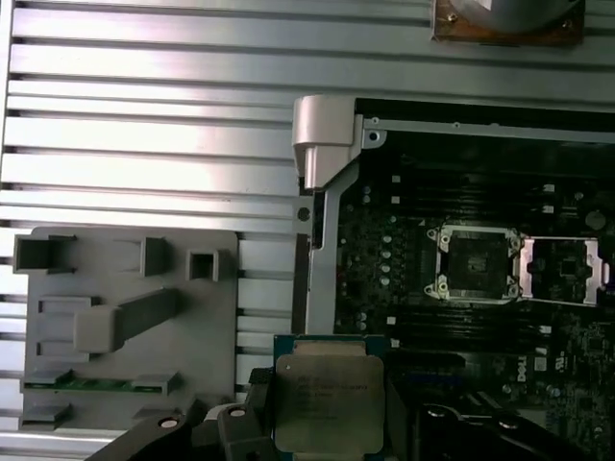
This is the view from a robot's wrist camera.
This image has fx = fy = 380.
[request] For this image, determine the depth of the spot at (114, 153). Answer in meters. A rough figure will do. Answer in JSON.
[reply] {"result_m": 0.41}
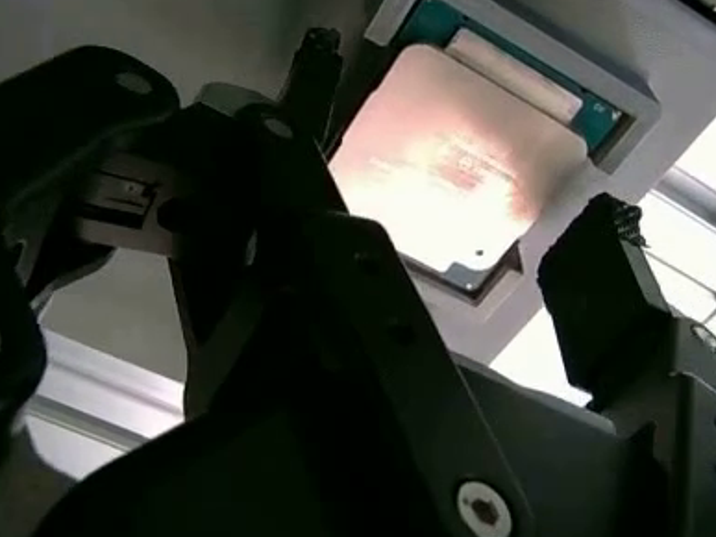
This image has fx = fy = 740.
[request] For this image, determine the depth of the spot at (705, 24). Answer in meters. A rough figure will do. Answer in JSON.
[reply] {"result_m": 0.11}
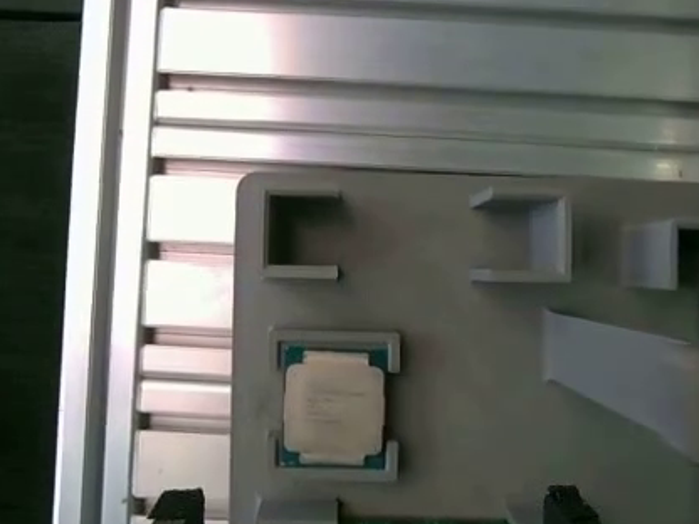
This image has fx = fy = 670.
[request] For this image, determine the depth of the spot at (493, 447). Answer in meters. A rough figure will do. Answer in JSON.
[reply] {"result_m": 0.31}
